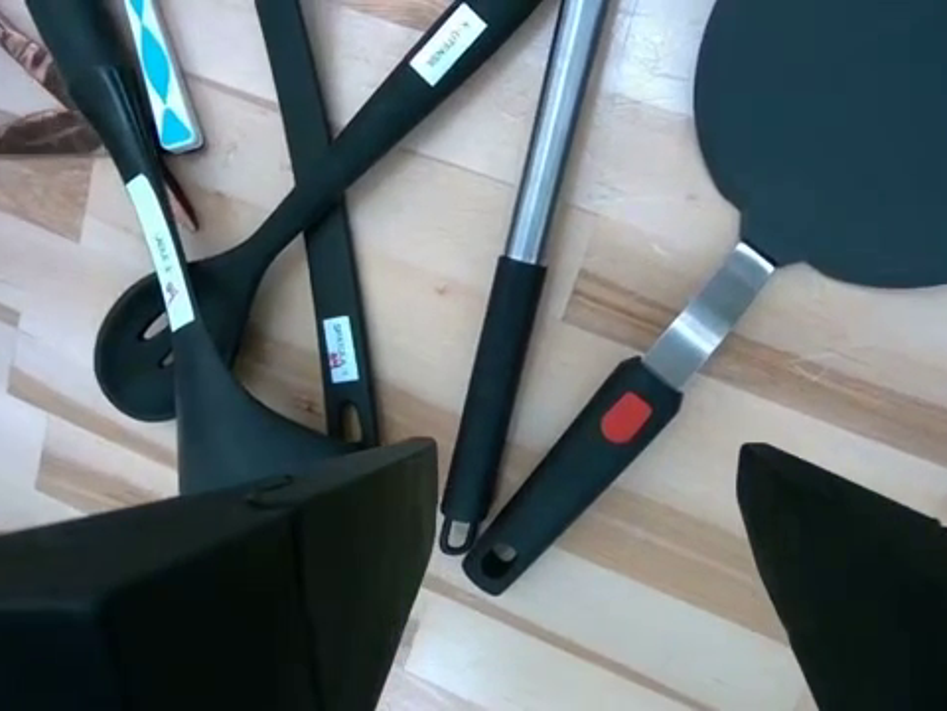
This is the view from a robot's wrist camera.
How far is the round black turner at pixel (906, 119) from the fingertips, broken down into sideways, up-down and forward-back?
(A) left by 112 mm; up by 56 mm; forward by 129 mm (B) right by 112 mm; down by 56 mm; forward by 129 mm (C) right by 112 mm; up by 56 mm; forward by 129 mm (D) left by 112 mm; down by 56 mm; forward by 129 mm
Answer:
C
